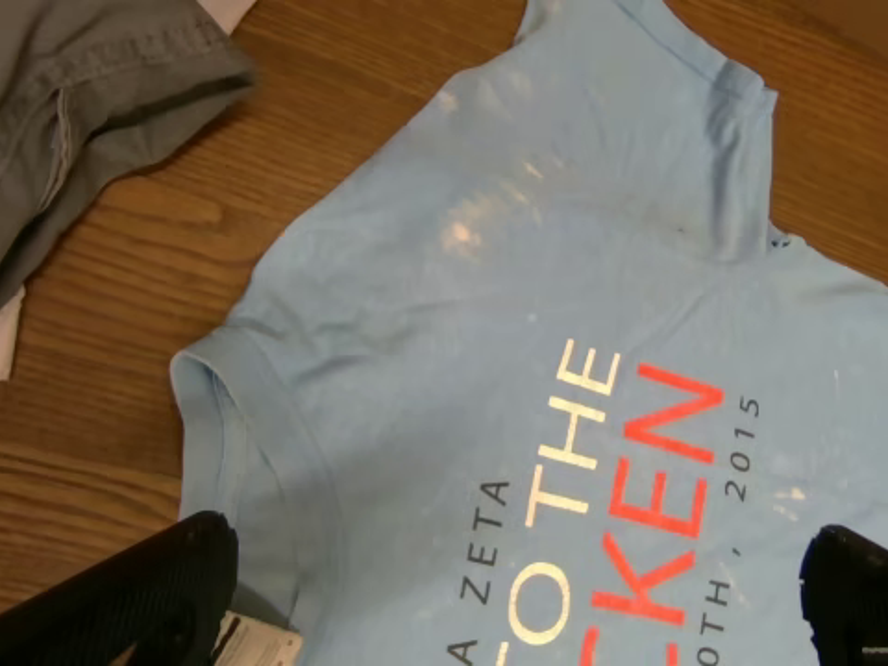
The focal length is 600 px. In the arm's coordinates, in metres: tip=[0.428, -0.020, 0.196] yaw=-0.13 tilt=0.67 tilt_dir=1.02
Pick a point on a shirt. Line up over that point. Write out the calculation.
Shirt: at (548, 391)
Where the gripper would land: (388, 461)
Offset right in the picture: about 0.080 m
Offset up in the picture: about 0.035 m
Picture right, in the arm's axes = (cos(yaw), sin(yaw)) = (cos(-0.13), sin(-0.13)) = (0.992, -0.130)
Picture up, in the arm's axes = (-sin(yaw), cos(yaw)) = (0.130, 0.992)
Move = offset right * picture right + offset up * picture up = 0.080 * (0.992, -0.130) + 0.035 * (0.130, 0.992) = (0.084, 0.024) m
Target = tip + move = (0.428, -0.020) + (0.084, 0.024) = (0.512, 0.004) m
Distance to move = sqrt(0.084^2 + 0.024^2) = 0.087 m
Lined up before moving (within 0.02 m)? 0.087 >= 0.02, so no
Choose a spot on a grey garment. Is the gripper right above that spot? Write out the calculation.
Grey garment: at (80, 84)
Where the gripper would land: (388, 461)
Offset right in the picture: about -0.120 m
Offset up in the picture: about 0.136 m
Picture right, in the arm's axes = (cos(yaw), sin(yaw)) = (cos(-0.13), sin(-0.13)) = (0.992, -0.130)
Picture up, in the arm's axes = (-sin(yaw), cos(yaw)) = (0.130, 0.992)
Move = offset right * picture right + offset up * picture up = -0.120 * (0.992, -0.130) + 0.136 * (0.130, 0.992) = (-0.101, 0.151) m
Target = tip + move = (0.428, -0.020) + (-0.101, 0.151) = (0.327, 0.131) m
Distance to move = sqrt((-0.101)^2 + 0.151^2) = 0.182 m
Lined up (within 0.02 m)? 0.182 >= 0.02, so no
